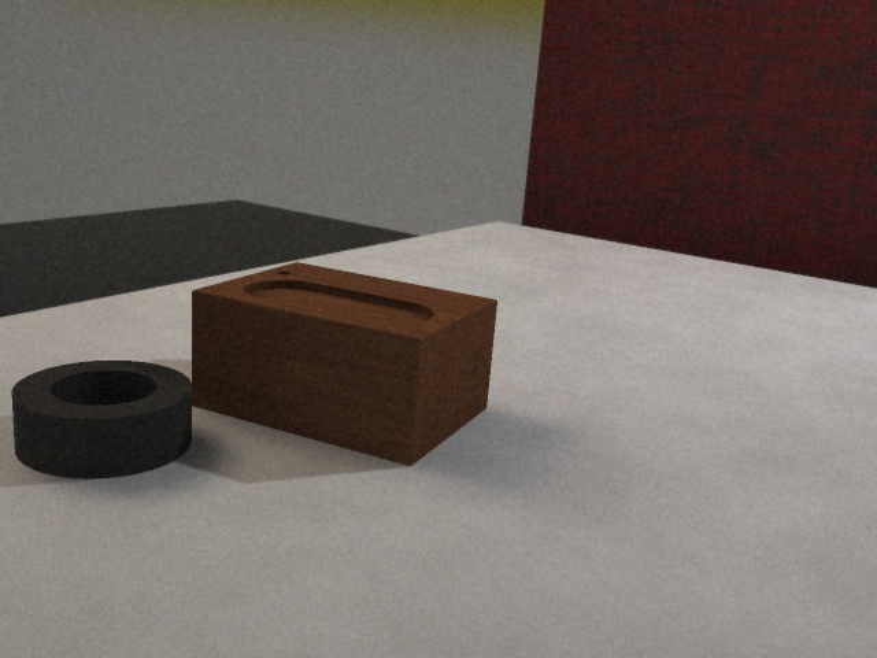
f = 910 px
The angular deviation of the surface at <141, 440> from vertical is 0 degrees.
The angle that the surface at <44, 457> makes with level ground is 90 degrees.
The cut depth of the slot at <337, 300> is 0.3 cm.
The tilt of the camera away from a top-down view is 74 degrees.
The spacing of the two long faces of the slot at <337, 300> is 3.2 cm.
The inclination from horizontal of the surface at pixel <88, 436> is 90 degrees.
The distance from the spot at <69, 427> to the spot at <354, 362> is 8.7 cm.
